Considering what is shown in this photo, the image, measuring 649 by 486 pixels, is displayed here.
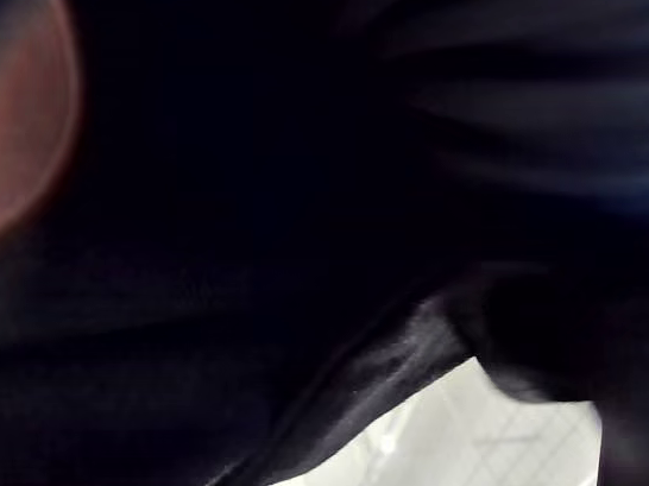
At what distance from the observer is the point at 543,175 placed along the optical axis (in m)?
0.062

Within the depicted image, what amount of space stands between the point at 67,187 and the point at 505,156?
70 mm

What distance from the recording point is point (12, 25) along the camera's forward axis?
61mm

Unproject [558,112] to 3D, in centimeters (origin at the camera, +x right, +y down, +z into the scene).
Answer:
(3.8, -2.1, 5.9)

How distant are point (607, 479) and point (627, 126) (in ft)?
0.197

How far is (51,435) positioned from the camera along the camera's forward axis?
4.8 centimetres

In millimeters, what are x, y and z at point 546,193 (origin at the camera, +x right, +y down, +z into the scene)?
(40, -9, 64)

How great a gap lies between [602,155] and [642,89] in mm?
11

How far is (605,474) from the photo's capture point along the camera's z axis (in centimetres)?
5.8

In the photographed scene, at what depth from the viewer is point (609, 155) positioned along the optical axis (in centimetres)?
6.0

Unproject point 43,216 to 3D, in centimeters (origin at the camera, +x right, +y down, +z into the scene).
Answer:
(-4.1, -0.4, 5.5)

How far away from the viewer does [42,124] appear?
6.2 cm

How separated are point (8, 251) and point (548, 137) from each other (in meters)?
0.084

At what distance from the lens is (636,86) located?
0.057 meters

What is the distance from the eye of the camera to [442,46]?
0.190 feet

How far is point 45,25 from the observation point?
2.38 inches

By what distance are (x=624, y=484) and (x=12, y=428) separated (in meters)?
0.092
